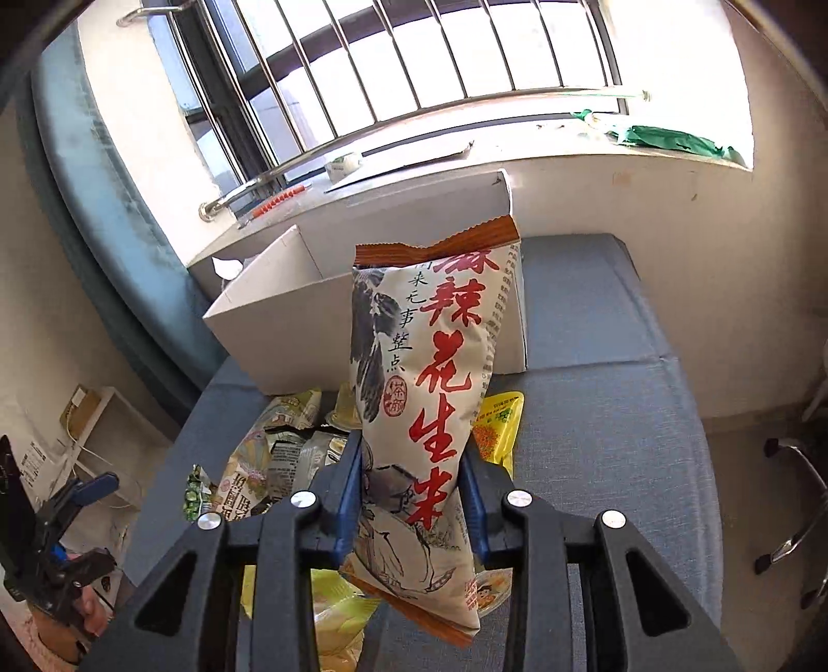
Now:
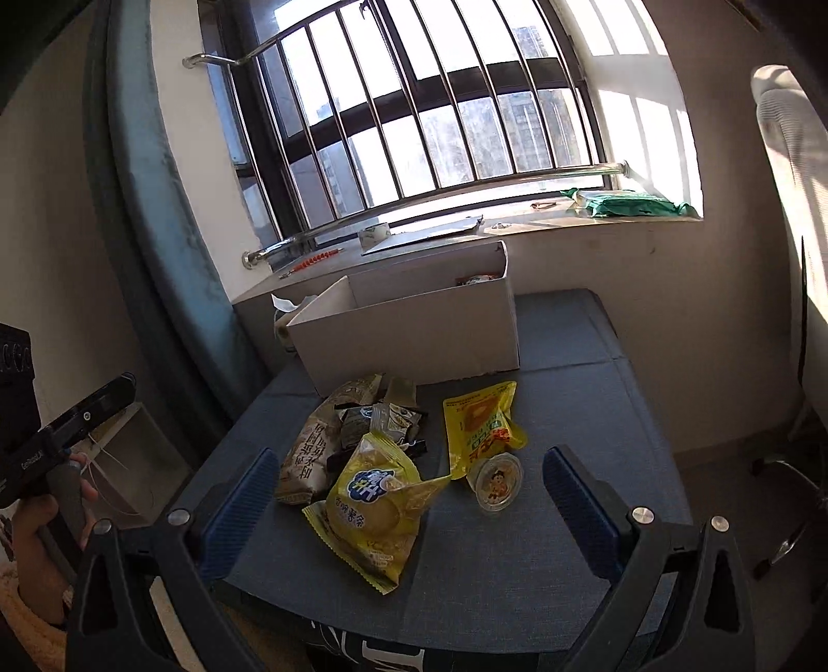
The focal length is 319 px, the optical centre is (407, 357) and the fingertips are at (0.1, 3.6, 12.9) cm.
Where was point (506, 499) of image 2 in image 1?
[494, 605]
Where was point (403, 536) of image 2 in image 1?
[345, 648]
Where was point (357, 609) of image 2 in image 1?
out of view
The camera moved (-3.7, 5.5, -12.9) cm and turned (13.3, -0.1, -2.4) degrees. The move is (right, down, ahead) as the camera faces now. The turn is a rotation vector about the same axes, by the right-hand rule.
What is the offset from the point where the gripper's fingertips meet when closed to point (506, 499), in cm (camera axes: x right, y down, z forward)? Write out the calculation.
In image 1: (494, 605)
Lens distortion: too large to triangulate
Estimated depth: about 22.8 cm
Right of the camera: about 7.9 cm
Down from the camera: about 11.3 cm
From the fingertips = (right, down, depth) - fingertips = (7.9, 11.3, 22.8) - (0.1, 3.6, 12.9) = (7.8, 7.7, 9.9) cm
Between the fingers? no
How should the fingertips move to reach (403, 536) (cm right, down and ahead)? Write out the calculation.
In image 1: (345, 648)
Lens distortion: too large to triangulate
Estimated depth: about 21.2 cm
Right of the camera: about -0.3 cm
Down from the camera: about 13.4 cm
From the fingertips = (right, down, depth) - fingertips = (-0.3, 13.4, 21.2) - (0.1, 3.6, 12.9) = (-0.4, 9.8, 8.3) cm
Between the fingers? no
